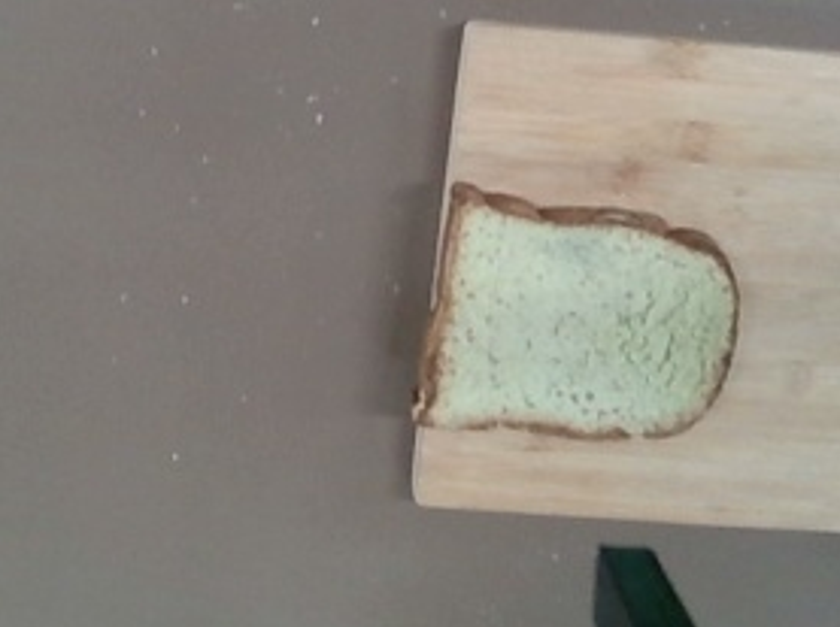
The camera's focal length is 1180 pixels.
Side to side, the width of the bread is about 0.14 m.
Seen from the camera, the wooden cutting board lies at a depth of 0.54 m.
